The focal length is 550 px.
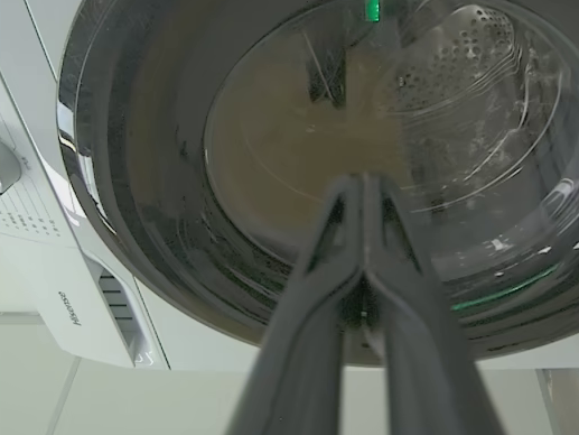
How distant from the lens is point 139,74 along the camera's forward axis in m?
0.342

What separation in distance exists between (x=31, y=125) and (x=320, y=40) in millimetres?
235

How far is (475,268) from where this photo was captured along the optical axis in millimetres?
507

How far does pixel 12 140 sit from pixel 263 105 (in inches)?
8.05

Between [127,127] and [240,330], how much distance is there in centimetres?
22.7

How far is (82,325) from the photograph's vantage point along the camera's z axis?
0.611 meters

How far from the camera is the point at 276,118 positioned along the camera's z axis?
0.421 meters

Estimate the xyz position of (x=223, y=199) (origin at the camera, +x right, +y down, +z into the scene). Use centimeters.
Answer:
(-5.3, -1.6, 45.4)

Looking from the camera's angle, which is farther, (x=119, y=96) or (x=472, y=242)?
(x=472, y=242)

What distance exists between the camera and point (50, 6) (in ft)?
1.208

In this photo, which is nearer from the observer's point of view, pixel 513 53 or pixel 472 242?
pixel 513 53

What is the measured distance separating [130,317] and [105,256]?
91 millimetres

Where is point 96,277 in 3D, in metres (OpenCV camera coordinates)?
(-0.180, 0.054, 0.551)

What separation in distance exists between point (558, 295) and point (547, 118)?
169 mm

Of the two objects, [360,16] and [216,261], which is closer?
[360,16]

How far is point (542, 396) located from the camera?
4.744 ft

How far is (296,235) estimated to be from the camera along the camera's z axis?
0.500 meters

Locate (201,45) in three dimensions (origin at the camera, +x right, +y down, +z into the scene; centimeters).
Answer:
(-5.3, -10.3, 33.0)

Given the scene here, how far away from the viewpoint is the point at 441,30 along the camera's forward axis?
0.371 metres

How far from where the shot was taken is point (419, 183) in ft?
1.562

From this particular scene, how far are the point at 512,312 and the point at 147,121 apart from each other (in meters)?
0.355
